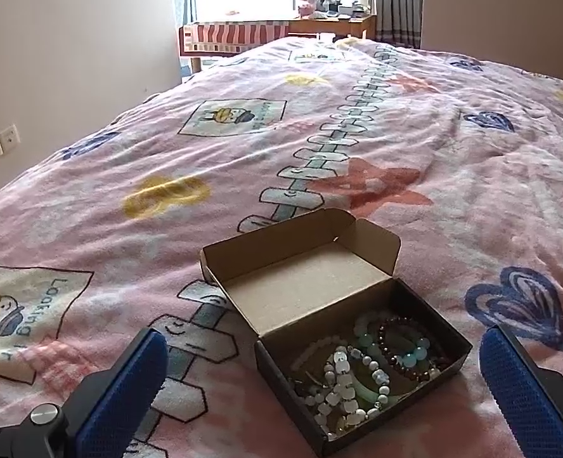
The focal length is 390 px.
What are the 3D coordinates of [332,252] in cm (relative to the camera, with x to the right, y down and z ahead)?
(5.5, 2.5, 41.9)

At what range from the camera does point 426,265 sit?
40.9 centimetres

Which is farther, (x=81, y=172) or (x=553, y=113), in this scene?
(x=553, y=113)

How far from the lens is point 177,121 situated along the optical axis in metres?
0.748

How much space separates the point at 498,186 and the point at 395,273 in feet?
0.943

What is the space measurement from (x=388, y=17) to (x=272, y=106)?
6.446 feet

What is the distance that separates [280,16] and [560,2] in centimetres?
159.9

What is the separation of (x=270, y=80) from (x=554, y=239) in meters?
0.756

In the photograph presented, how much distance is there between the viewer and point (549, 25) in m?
1.424

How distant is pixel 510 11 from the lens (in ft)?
4.907

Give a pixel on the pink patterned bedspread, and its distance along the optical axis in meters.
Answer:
[451, 147], 0.652 meters

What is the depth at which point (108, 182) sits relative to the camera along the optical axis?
1.878 feet

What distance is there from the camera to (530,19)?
1.462m

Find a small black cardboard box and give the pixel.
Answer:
[454,354]

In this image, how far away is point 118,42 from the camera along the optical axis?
166.4cm

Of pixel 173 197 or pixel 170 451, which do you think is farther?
pixel 173 197

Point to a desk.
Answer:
(274, 33)

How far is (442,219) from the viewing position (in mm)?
469

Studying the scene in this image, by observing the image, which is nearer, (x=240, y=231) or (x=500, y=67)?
(x=240, y=231)

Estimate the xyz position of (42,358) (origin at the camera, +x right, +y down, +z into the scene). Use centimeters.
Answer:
(-23.2, 12.1, 30.8)
